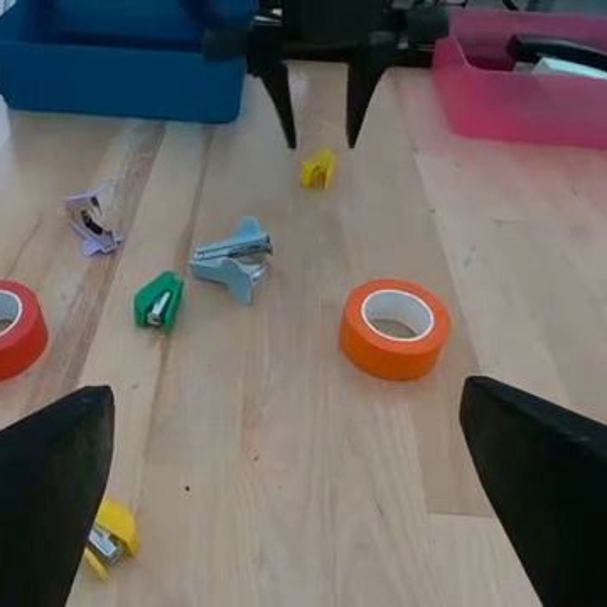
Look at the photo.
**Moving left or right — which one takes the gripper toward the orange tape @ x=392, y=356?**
right

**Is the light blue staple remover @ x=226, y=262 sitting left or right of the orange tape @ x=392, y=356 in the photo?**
left

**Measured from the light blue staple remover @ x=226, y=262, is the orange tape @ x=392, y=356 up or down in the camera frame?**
down

